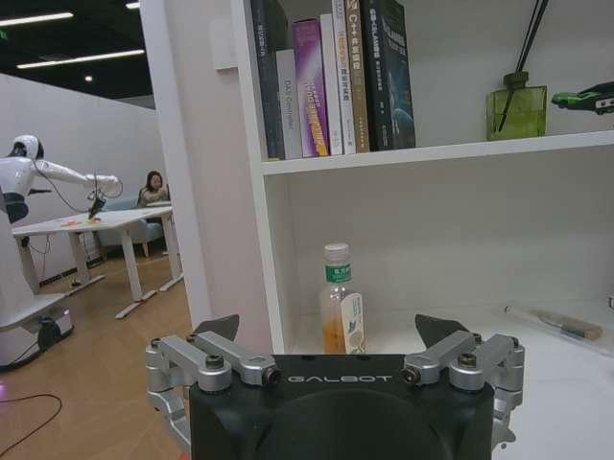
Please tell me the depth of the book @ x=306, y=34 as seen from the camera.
Approx. 566 mm
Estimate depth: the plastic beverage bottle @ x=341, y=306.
Approx. 592 mm
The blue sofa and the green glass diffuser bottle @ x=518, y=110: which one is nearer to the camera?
The green glass diffuser bottle
